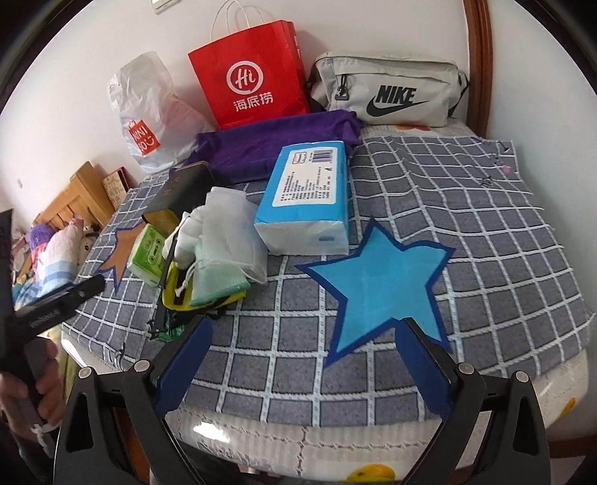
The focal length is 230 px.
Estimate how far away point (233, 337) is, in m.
0.210
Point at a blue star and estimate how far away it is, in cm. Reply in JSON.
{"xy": [382, 285], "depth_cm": 20.8}
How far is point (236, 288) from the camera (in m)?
0.214
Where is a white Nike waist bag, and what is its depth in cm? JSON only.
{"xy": [399, 88], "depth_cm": 35.8}
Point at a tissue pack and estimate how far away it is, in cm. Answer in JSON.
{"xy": [301, 216], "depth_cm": 21.2}
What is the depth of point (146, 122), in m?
0.375
